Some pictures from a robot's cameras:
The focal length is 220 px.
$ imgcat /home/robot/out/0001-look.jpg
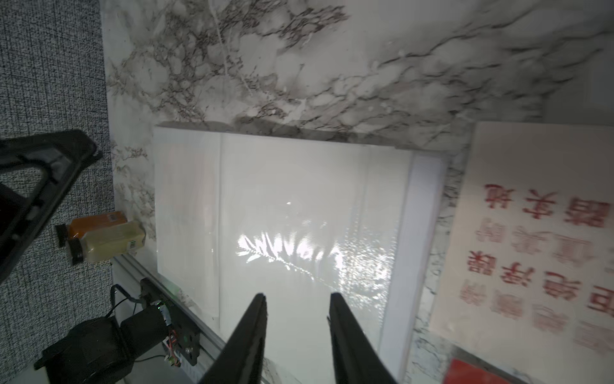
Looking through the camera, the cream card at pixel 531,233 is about 130 millimetres away.
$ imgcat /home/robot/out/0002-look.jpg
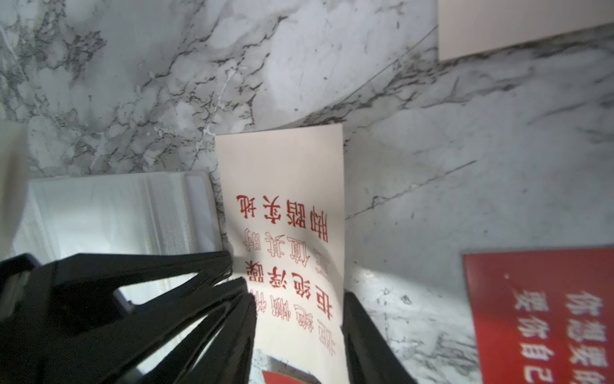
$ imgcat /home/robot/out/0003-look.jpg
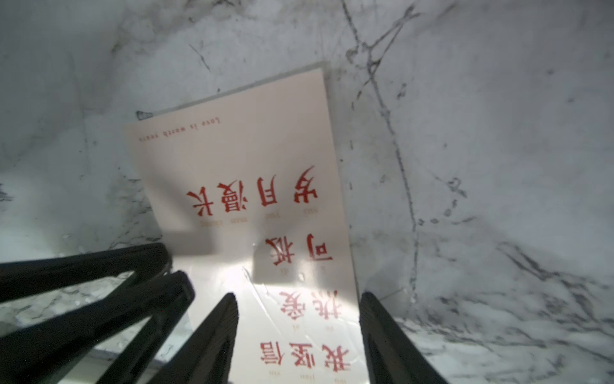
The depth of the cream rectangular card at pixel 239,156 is 97 millimetres.
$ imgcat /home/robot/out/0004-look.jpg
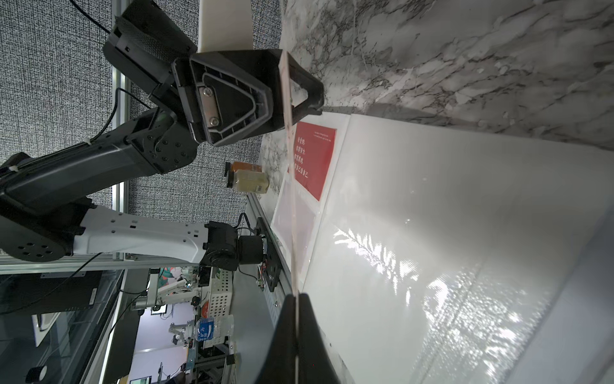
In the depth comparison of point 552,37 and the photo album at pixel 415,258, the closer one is point 552,37.
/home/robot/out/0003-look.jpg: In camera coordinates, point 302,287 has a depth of 103 millimetres.
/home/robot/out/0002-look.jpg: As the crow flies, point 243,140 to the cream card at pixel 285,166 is 31 millimetres.
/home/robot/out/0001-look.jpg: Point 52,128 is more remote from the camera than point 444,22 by 315 millimetres.
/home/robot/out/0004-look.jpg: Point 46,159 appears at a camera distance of 268 millimetres.
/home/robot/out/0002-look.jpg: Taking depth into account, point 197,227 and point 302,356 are 109 millimetres apart.
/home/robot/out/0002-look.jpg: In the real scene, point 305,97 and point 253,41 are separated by 42 millimetres, point to point.
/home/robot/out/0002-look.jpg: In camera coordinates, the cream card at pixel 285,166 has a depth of 120 millimetres.
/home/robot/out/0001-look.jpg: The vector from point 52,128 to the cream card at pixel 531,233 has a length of 761 millimetres.
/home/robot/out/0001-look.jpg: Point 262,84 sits 239 millimetres from the camera.
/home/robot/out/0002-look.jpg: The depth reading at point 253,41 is 114 millimetres.
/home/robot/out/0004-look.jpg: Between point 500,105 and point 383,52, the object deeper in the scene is point 383,52.
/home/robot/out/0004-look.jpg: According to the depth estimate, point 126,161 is 264 millimetres from the camera.
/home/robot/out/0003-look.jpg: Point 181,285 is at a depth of 97 millimetres.
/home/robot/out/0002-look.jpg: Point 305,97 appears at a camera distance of 108 millimetres.
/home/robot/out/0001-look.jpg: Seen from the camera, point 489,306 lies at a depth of 144 millimetres.
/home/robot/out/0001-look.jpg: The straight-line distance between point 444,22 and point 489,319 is 190 millimetres.
